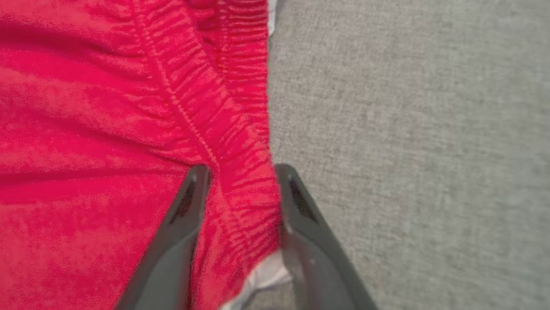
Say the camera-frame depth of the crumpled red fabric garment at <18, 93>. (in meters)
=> 0.097 meters
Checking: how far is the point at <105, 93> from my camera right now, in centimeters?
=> 10.2 centimeters
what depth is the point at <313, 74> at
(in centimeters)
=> 10.8 centimeters
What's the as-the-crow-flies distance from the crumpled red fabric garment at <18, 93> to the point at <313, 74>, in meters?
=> 0.093 meters
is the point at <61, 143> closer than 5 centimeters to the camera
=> no
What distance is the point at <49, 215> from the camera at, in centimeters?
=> 8.8 centimeters
